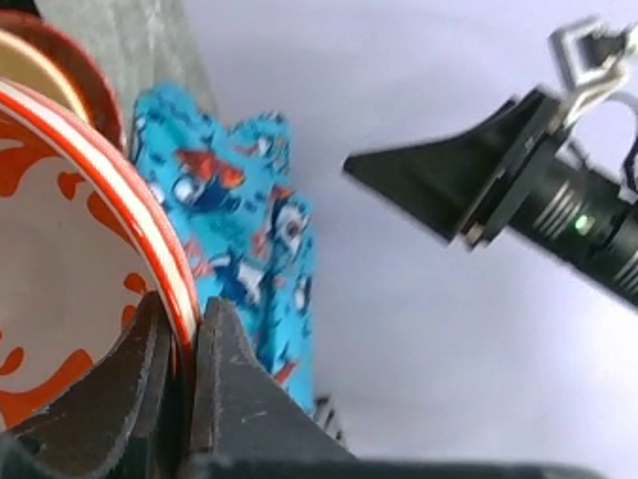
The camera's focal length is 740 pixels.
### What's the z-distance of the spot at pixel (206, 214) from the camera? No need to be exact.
64 centimeters

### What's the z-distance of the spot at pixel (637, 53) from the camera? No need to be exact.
45 centimeters

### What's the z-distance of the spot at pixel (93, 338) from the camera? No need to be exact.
17 centimeters

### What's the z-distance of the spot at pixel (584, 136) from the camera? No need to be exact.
74 centimeters

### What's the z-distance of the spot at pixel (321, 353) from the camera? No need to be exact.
87 centimeters

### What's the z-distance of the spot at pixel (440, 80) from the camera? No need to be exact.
75 centimeters

